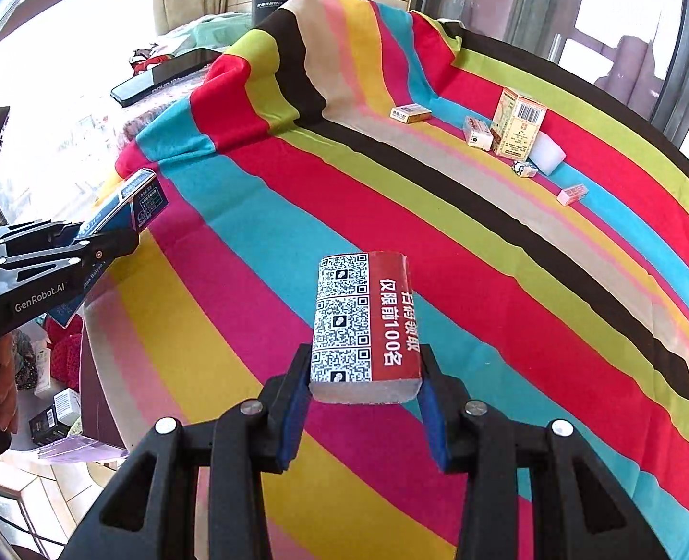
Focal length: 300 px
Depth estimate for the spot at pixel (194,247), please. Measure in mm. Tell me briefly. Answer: The spot at pixel (194,247) is at a depth of 208 mm.
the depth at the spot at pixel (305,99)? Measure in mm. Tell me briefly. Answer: From the lens, the spot at pixel (305,99) is about 307 mm away.
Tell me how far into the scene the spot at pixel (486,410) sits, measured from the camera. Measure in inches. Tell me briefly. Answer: The spot at pixel (486,410) appears at a camera distance of 2.9 in.
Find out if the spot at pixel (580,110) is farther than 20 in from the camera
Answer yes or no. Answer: No.
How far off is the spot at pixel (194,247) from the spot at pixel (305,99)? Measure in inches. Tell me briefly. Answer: From the spot at pixel (305,99) to the spot at pixel (194,247) it is 8.9 in.
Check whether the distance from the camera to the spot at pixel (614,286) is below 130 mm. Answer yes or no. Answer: No.
